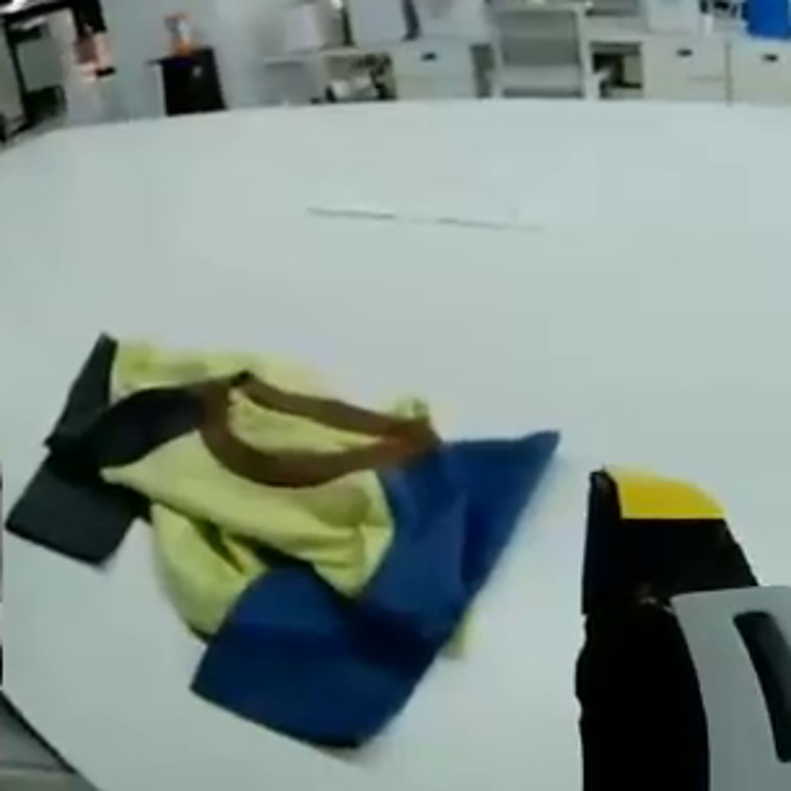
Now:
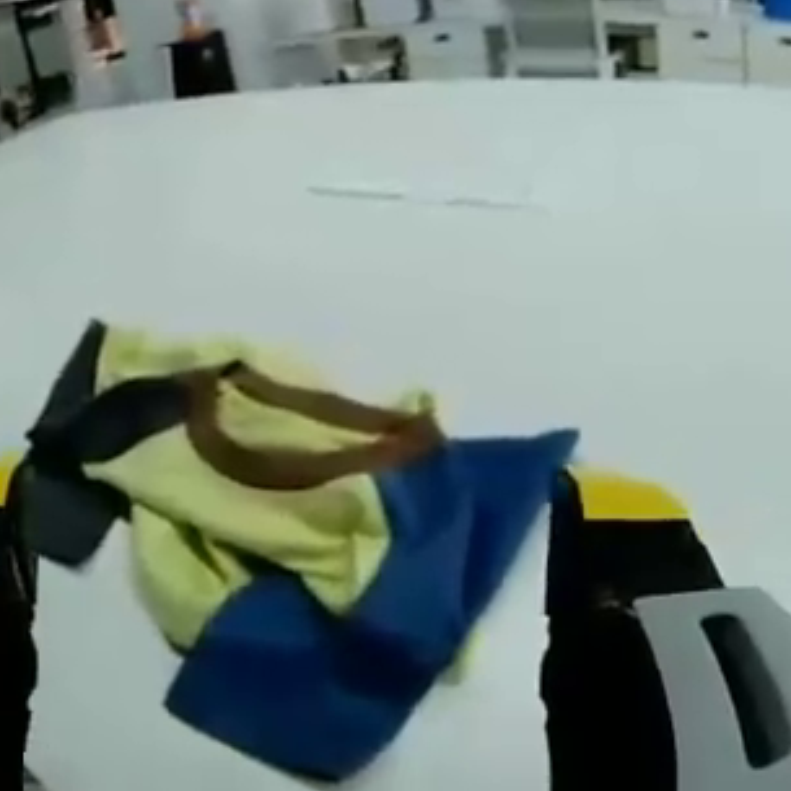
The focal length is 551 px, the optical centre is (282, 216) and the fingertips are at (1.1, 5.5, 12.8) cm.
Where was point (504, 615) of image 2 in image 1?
[499, 596]
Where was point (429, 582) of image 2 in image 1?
[430, 566]
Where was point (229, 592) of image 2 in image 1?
[248, 582]
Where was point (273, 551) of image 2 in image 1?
[287, 543]
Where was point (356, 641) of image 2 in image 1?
[367, 622]
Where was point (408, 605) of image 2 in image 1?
[412, 587]
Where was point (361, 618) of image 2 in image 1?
[371, 599]
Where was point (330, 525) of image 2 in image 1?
[339, 518]
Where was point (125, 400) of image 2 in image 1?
[140, 409]
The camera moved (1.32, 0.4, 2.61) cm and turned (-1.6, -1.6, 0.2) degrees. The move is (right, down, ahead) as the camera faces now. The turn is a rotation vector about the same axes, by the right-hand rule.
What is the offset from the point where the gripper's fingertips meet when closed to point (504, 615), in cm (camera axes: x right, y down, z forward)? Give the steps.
Same point in image 1: (499, 596)
Lens distortion: too large to triangulate
Depth ≈ 16.7 cm
Right of the camera ≈ 9.0 cm
Down from the camera ≈ 16.2 cm
From the fingertips = (right, down, depth) − fingertips = (9.0, 16.2, 16.7) − (1.1, 5.5, 12.8) = (7.9, 10.7, 3.9) cm
Between the fingers? no
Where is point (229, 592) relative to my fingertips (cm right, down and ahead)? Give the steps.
Same point in image 1: (248, 582)
Lens distortion: too large to triangulate
Depth ≈ 20.4 cm
Right of the camera ≈ -2.4 cm
Down from the camera ≈ 16.8 cm
From the fingertips = (right, down, depth) − fingertips = (-2.4, 16.8, 20.4) − (1.1, 5.5, 12.8) = (-3.5, 11.3, 7.6) cm
Between the fingers? no
